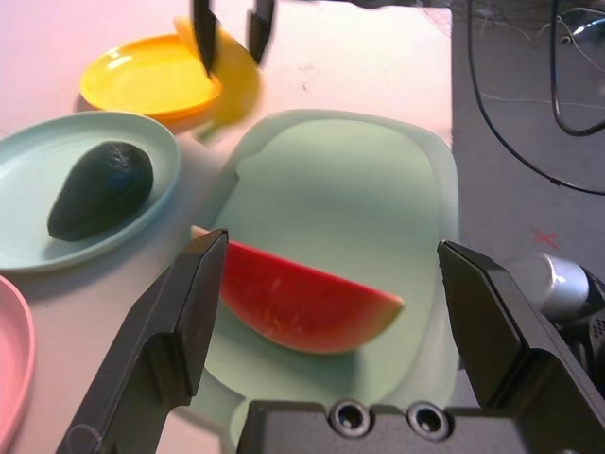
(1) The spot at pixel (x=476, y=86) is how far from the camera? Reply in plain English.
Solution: Maybe 2.0 meters.
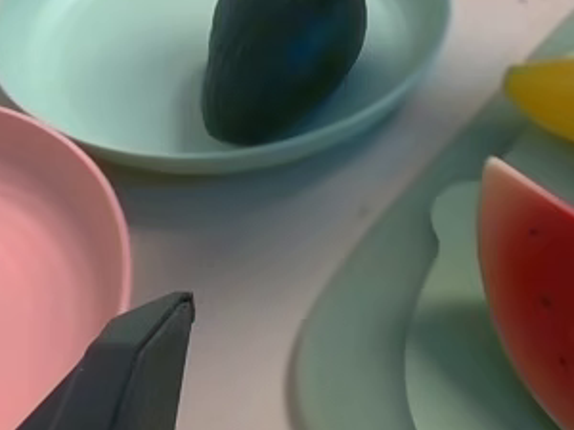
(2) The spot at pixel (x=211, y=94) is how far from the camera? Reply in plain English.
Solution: Maybe 0.3 meters.
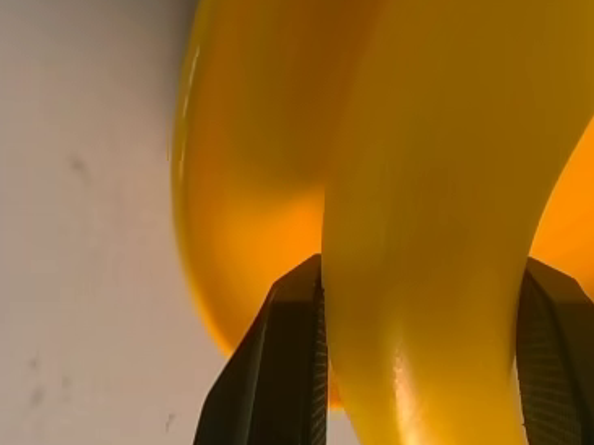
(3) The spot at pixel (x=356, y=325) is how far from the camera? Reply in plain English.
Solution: Maybe 0.1 meters.
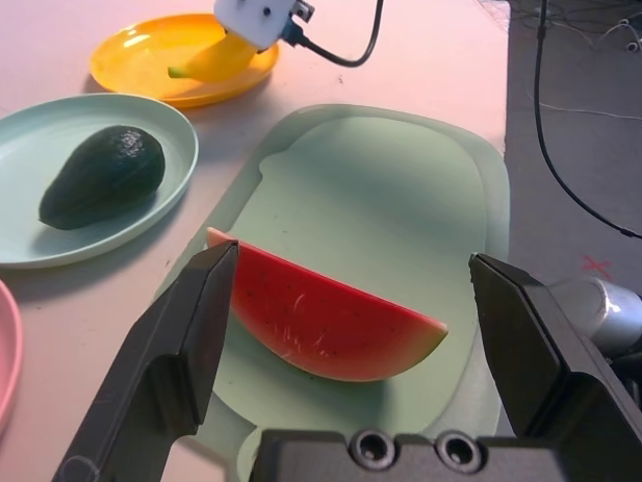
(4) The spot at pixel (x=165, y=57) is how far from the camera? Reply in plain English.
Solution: Maybe 0.5 meters.
